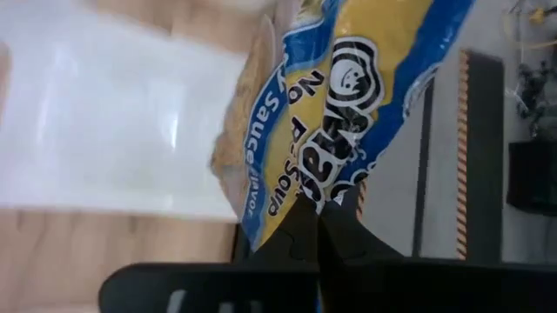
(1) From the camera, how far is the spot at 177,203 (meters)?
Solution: Approx. 0.275 meters.
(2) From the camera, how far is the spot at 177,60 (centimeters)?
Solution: Approx. 28.1 centimeters.
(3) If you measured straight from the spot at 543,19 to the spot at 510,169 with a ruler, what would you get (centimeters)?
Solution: Approx. 124.6 centimeters.
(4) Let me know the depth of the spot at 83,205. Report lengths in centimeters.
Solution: Approx. 24.2 centimeters.
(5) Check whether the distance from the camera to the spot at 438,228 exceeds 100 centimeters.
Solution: Yes.
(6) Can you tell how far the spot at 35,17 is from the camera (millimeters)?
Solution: Approx. 232 millimeters.
